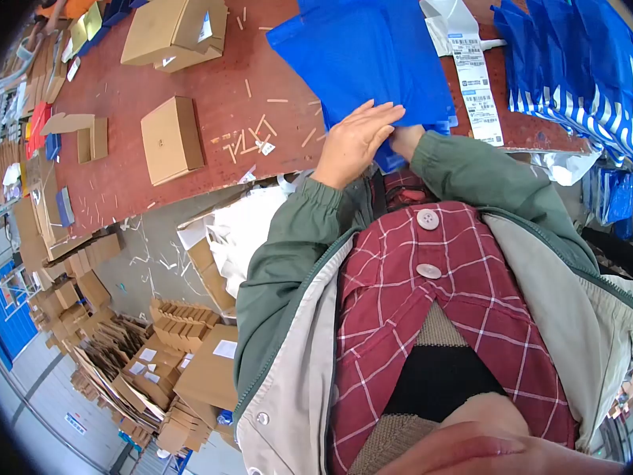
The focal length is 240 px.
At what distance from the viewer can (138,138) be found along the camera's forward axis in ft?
1.845

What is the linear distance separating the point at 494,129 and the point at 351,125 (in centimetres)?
37.5

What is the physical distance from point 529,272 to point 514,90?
43.3cm

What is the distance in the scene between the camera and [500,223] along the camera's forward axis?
19.1cm

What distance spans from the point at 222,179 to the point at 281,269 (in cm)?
34.2

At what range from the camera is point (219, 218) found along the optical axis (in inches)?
35.15

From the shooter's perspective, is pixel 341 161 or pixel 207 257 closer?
pixel 341 161

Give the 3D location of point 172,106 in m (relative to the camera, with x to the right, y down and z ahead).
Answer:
(-0.352, -0.311, 0.445)

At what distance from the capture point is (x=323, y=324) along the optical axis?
0.197 meters

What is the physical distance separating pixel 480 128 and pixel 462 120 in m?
0.049

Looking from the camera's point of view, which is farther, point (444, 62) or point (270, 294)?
point (444, 62)

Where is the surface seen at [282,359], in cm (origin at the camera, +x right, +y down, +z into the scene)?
(-2.9, 10.0, 18.1)

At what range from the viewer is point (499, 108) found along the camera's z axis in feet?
1.200

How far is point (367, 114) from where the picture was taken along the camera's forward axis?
0.288m

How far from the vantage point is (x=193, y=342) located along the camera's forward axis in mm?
1848

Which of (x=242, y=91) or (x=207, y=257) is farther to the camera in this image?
(x=207, y=257)

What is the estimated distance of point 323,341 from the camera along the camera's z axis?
0.606ft

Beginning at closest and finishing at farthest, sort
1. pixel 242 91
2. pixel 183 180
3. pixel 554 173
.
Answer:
pixel 242 91
pixel 183 180
pixel 554 173

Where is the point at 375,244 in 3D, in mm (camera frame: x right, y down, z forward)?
(64, 8, 261)

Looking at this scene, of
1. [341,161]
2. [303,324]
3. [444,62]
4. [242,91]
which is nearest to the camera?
[303,324]

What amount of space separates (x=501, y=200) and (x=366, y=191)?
260 millimetres

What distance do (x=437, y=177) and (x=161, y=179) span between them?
2.012ft

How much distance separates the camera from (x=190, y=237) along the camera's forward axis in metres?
0.841
